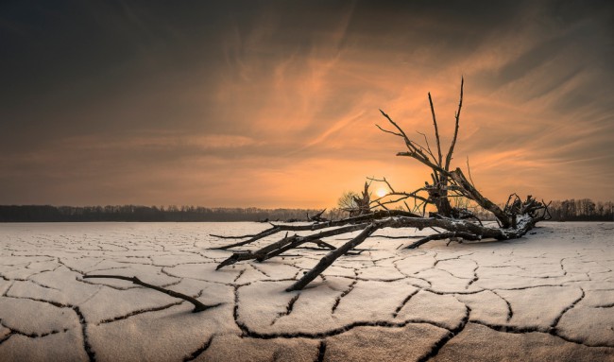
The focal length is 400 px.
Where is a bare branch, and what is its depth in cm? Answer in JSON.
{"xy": [159, 288], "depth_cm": 306.0}
